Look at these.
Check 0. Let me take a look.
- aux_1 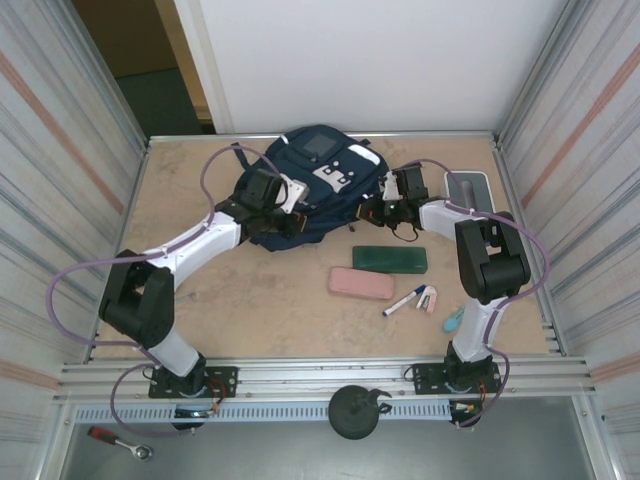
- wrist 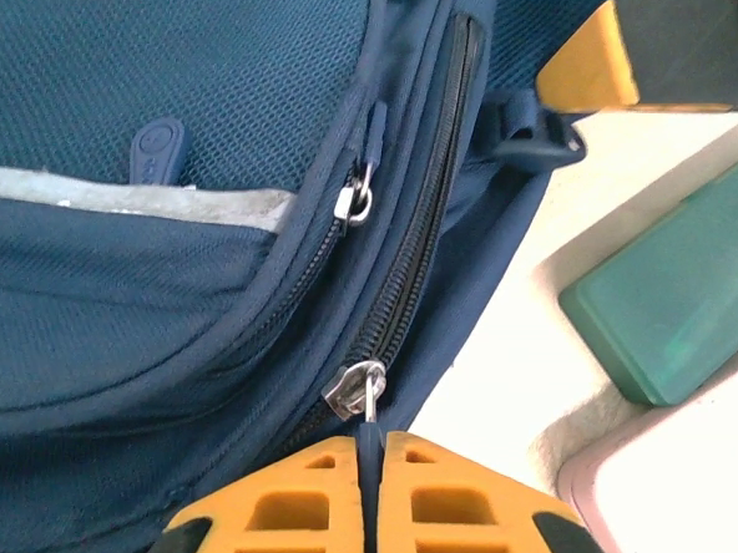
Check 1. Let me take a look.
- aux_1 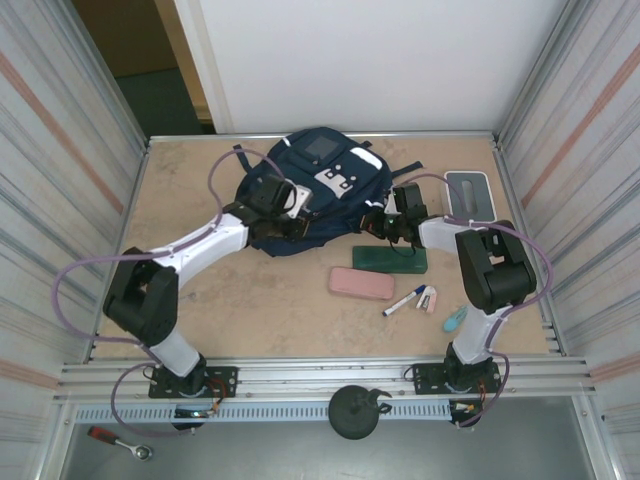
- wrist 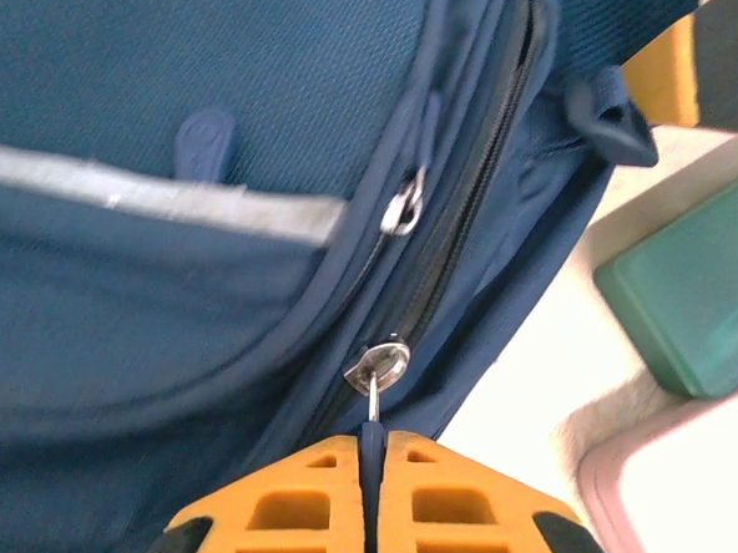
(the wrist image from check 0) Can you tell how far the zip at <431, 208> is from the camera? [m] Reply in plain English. About 0.137 metres.
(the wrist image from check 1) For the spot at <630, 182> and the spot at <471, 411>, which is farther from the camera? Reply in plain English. It would be the spot at <630, 182>.
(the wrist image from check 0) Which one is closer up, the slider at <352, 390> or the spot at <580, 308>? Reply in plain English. The slider at <352, 390> is closer.
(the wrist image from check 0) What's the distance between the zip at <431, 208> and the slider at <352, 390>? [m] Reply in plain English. About 0.055 metres apart.
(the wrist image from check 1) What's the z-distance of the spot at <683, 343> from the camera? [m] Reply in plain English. Approximately 0.200 metres.
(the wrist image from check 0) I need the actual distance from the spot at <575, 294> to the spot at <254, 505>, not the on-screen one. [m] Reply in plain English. Looks like 0.201 metres.
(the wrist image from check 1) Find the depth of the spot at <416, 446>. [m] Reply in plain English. About 0.083 metres.
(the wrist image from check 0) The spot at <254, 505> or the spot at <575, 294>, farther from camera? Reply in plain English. That's the spot at <575, 294>.
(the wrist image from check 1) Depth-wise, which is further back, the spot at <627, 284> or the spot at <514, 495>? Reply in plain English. The spot at <627, 284> is further away.
